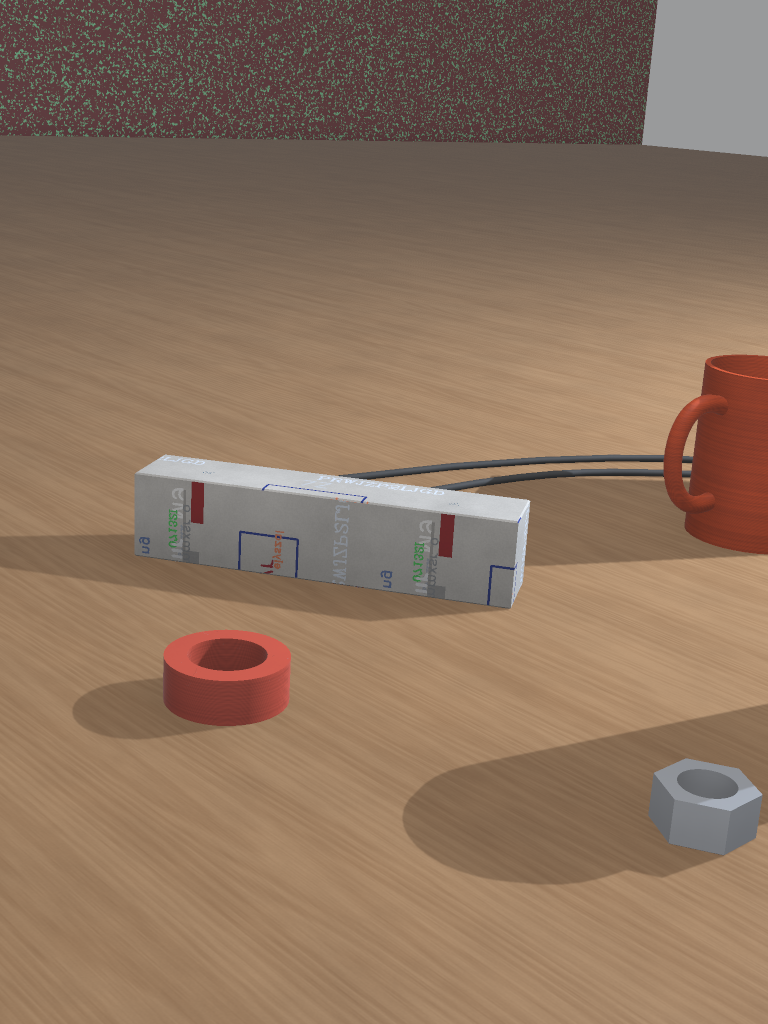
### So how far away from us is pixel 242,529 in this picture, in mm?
about 692 millimeters

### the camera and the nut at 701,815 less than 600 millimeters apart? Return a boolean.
true

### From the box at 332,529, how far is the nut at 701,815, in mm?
about 270 millimeters

